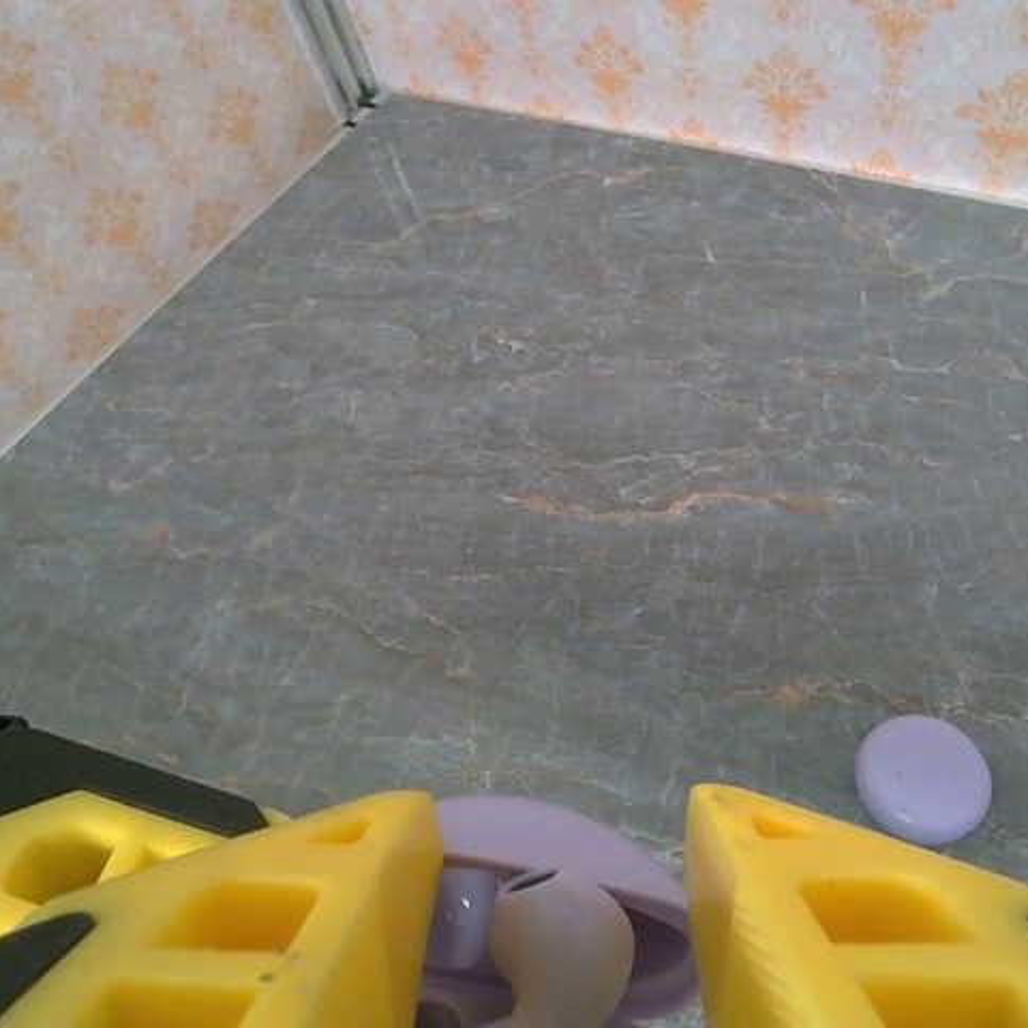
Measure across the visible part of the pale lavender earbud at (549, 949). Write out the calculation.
Physical span ≈ 1.6 cm
Opposite edges: (491, 949), (632, 949)
Apparent span = 632 - 491 = 141 px
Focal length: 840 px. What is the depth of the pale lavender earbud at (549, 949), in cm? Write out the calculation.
Distance from the camera = focal length × physical span / apparent span = 840 × 1.6 / 141 = 9.5 cm
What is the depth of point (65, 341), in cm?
67.5
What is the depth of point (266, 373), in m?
0.570
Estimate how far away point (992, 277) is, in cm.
47.6
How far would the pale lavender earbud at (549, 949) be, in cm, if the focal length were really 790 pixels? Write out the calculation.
Distance from the camera = focal length × physical span / apparent span = 790 × 1.6 / 141 = 9.0 cm
